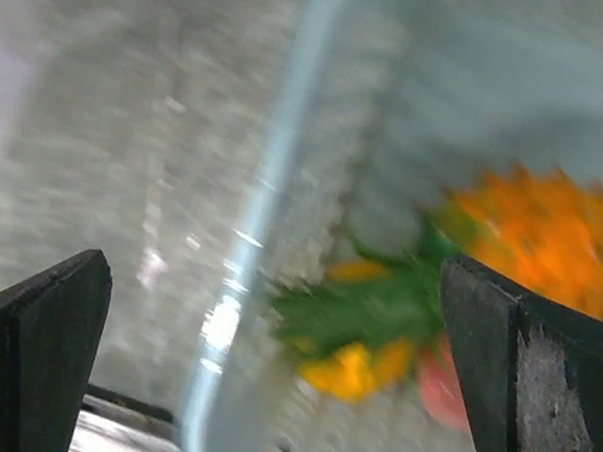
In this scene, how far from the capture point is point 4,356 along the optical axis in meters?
0.096

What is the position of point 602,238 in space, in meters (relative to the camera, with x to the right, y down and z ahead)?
(0.141, 0.005, 0.263)

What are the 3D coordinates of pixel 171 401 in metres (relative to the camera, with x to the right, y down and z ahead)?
(-0.109, 0.146, 0.472)

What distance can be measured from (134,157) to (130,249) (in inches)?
2.94

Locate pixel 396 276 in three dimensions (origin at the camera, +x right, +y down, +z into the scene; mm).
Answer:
(46, 24, 274)

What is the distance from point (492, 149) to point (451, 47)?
6.7 cm

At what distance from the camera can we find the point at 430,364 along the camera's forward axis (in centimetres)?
32.9

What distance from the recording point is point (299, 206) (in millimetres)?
250

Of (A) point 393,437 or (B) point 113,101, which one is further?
(B) point 113,101

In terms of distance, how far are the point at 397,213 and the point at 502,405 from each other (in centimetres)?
26.9

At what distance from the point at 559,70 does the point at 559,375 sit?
0.926ft

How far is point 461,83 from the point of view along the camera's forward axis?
1.106ft

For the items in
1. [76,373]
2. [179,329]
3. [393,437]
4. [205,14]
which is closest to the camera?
[76,373]

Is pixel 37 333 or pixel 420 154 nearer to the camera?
pixel 37 333

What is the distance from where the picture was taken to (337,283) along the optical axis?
278mm

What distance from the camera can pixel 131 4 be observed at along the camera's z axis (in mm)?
382

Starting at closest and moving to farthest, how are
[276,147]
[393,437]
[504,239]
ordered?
1. [276,147]
2. [504,239]
3. [393,437]

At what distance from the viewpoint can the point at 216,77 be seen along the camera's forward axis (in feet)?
1.251

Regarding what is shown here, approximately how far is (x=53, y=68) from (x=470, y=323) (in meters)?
0.390

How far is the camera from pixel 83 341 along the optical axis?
0.132m

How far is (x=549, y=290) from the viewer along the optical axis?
0.853ft

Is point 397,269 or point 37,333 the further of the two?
point 397,269

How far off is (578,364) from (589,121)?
286 millimetres
